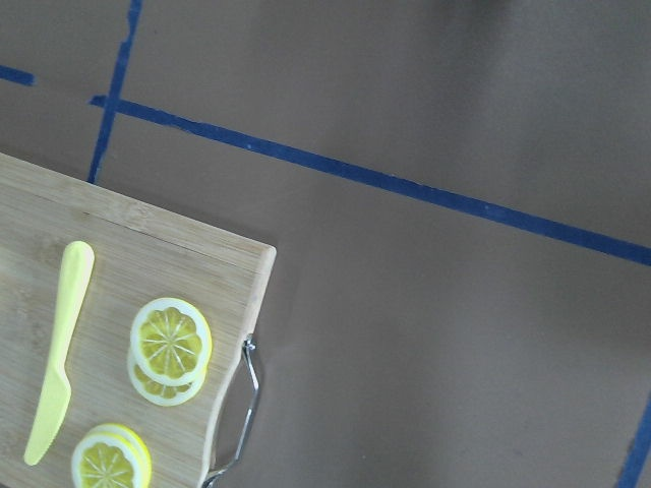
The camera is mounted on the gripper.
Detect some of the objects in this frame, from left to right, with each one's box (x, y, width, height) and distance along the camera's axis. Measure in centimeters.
1. wooden cutting board: [0, 155, 276, 333], 32.6 cm
2. yellow plastic knife: [23, 241, 72, 225], 32.8 cm
3. yellow lemon slice: [71, 432, 80, 56], 32.9 cm
4. yellow lemon slice: [88, 423, 64, 64], 32.9 cm
5. yellow lemon slice: [127, 351, 79, 56], 32.3 cm
6. yellow lemon slice: [130, 298, 83, 88], 31.6 cm

